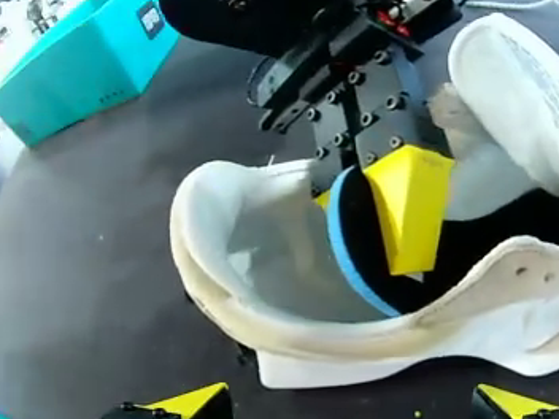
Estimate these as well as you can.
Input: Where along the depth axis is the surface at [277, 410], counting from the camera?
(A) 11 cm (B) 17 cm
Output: (B)
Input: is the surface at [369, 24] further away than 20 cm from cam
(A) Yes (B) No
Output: (B)
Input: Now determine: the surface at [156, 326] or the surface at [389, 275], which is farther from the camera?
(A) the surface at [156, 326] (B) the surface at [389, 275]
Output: (A)
